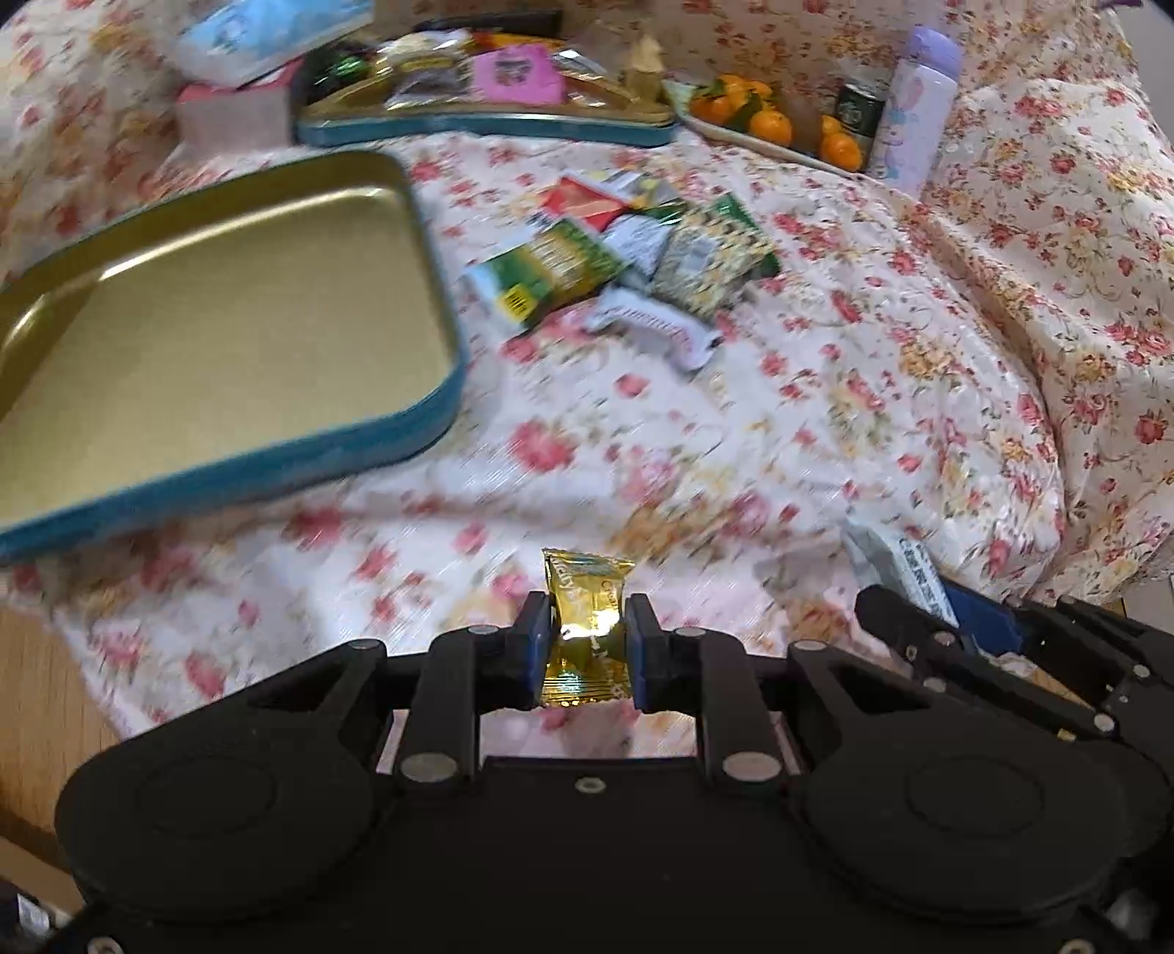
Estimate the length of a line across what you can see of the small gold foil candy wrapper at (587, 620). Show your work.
Real size ≈ 4.2 cm
Edges: (586, 702), (588, 554)
Size in pixels = √((588 − 586)² + (702 − 554)²) = 148 px
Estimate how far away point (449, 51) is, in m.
0.312
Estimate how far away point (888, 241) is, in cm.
36.6
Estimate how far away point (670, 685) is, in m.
0.096
